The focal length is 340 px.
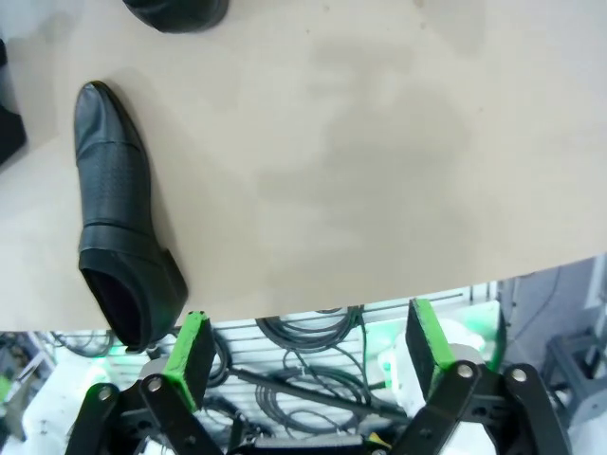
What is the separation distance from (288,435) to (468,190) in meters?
0.685

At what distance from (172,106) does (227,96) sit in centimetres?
5.7

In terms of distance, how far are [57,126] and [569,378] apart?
6.695ft

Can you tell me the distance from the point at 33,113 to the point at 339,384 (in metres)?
0.664

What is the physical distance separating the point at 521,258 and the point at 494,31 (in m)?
0.230

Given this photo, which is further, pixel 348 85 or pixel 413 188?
pixel 413 188

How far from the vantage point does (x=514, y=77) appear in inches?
9.55

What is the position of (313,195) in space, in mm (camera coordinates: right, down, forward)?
(8, -38, 315)

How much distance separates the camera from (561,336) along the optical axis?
1398 millimetres

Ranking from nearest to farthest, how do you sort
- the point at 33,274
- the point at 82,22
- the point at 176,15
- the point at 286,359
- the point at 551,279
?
the point at 176,15, the point at 82,22, the point at 33,274, the point at 286,359, the point at 551,279

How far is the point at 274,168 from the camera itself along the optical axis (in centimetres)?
30.8

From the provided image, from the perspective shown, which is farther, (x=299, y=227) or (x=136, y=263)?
(x=299, y=227)

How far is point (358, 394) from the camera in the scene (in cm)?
61.7

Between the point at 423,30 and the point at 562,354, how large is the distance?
1.839 meters

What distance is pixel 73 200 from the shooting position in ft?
1.143

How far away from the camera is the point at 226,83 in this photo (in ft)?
0.913

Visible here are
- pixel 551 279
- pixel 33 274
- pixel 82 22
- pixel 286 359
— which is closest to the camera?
pixel 82 22

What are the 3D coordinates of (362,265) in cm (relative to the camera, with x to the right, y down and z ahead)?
(5.8, 2.9, 34.1)

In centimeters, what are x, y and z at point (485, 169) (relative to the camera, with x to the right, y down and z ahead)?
(16.7, -6.2, 28.3)

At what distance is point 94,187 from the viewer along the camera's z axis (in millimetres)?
272

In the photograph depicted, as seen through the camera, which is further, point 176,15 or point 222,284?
point 222,284

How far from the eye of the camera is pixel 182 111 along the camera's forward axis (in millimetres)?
292

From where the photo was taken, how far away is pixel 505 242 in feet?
1.020
